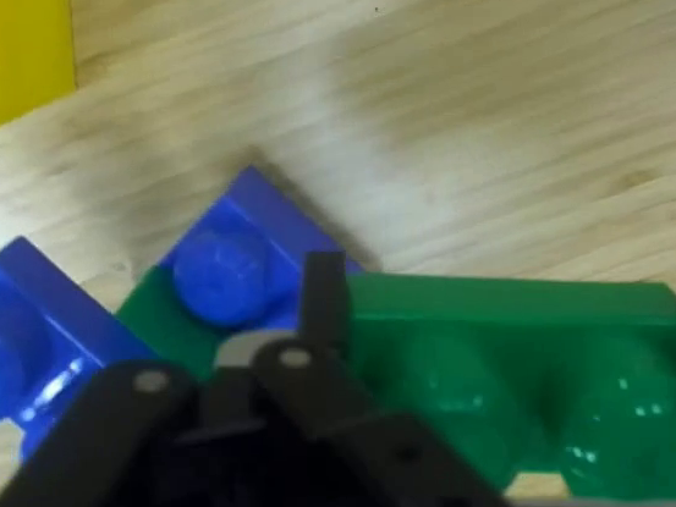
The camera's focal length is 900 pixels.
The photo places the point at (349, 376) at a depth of 12.0cm.
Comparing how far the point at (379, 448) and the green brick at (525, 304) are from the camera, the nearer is the point at (379, 448).
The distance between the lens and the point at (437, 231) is 30.0cm.
